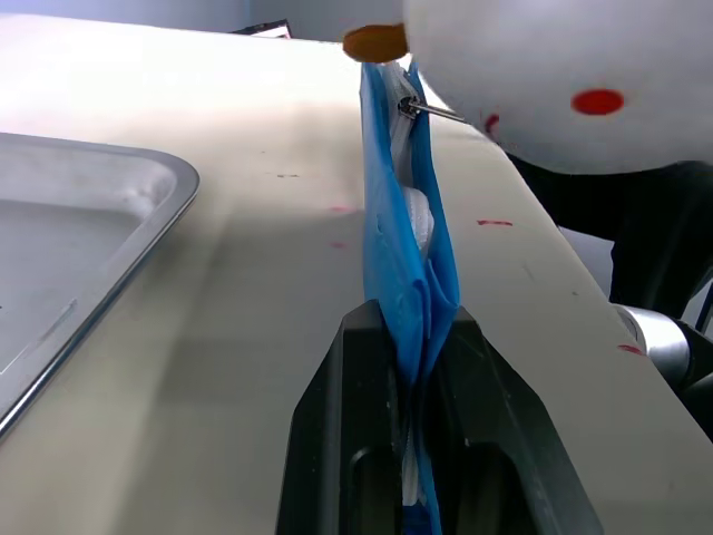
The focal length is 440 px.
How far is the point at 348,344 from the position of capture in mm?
72

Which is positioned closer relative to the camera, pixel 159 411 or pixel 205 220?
pixel 159 411

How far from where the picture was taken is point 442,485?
64 millimetres

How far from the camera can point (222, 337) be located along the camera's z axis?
167 mm

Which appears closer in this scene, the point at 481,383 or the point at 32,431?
the point at 481,383

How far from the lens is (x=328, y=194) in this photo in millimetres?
260

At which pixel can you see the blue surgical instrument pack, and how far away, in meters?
(403,239), 0.074 meters

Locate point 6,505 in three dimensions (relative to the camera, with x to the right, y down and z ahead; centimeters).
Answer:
(-9.4, 6.3, 11.5)

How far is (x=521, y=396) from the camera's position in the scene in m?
0.064

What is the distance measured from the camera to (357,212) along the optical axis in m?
0.244

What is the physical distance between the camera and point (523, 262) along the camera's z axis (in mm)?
219

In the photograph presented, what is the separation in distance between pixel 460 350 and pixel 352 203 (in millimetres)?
190

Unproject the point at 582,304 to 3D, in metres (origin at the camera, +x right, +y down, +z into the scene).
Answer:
(0.101, 0.017, 0.195)

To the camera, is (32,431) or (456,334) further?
(32,431)

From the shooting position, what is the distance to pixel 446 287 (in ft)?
0.243

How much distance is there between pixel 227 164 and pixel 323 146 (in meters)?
0.071

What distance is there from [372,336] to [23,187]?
0.799ft

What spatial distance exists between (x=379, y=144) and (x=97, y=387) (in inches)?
4.82
